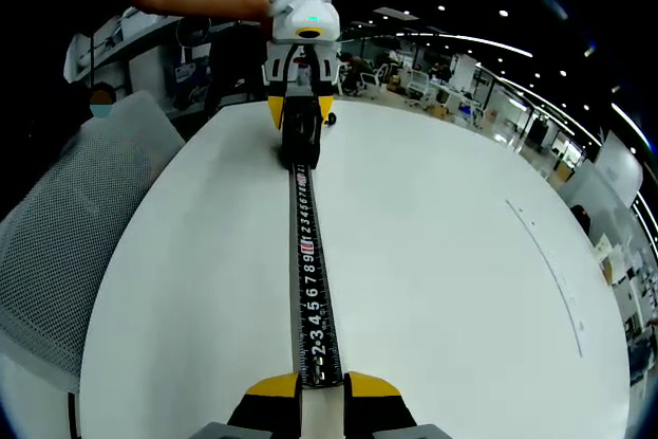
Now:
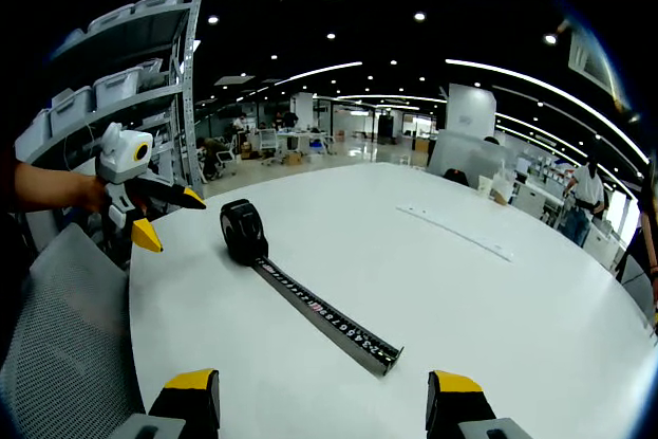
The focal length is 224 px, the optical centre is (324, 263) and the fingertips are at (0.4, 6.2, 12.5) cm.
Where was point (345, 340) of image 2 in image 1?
[302, 309]
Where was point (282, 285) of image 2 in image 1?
[297, 202]
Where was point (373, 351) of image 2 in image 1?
[316, 351]
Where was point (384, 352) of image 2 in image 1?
[326, 365]
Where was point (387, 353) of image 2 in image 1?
[328, 369]
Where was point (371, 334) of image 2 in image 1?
[332, 327]
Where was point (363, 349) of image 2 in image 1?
[307, 338]
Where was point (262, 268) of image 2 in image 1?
[295, 176]
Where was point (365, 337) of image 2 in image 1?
[323, 326]
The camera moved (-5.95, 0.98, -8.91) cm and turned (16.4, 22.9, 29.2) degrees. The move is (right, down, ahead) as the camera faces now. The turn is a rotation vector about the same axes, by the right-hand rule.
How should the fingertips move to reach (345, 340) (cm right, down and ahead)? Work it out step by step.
Same point in image 1: (302, 309)
Lens distortion: small
With the camera's turn undone = (302, 309) rotated by (-16.4, -22.9, -29.2) degrees = (250, 422)
Shift in x = 250 - 345 = -95 px
Pixels from centre = 250 - 324 = -74 px
Depth = (focal length × move right - pixels from centre × move ahead) / shift = (224 × (-5.95) - (-74) × (-8.91)) / (-95) = (-1332.8 - 659.34) / (-95) = -1992.14 / (-95) = 21.0 cm
Right of the camera ≈ 2.1 cm
Down from the camera ≈ 7.5 cm
Offset = (right, down, depth) - fingertips = (2.1, 7.5, 21.0) - (0.4, 6.2, 12.5) = (1.7, 1.3, 8.5) cm
Between the fingers? no
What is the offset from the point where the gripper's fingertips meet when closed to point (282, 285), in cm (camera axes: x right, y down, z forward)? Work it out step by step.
Same point in image 1: (297, 202)
Lens distortion: small
With the camera's turn undone = (297, 202) rotated by (-16.4, -22.9, -29.2) degrees = (187, 310)
Shift in x = 187 - 282 = -95 px
Pixels from centre = 187 - 324 = -137 px
Depth = (focal length × move right - pixels from centre × move ahead) / shift = (224 × (-5.95) - (-137) × (-8.91)) / (-95) = (-1332.8 - 1220.67) / (-95) = -2553.47 / (-95) = 26.9 cm
Right of the camera = (x - centre x) × depth / focal length = (282 - 324) × 26.9 / 224 = -5.0 cm
Down from the camera = (y - centre y) × depth / focal length = (285 - 263) × 26.9 / 224 = 2.6 cm
Offset = (right, down, depth) - fingertips = (-5.0, 2.6, 26.9) - (0.4, 6.2, 12.5) = (-5.4, -3.6, 14.4) cm
Between the fingers? no
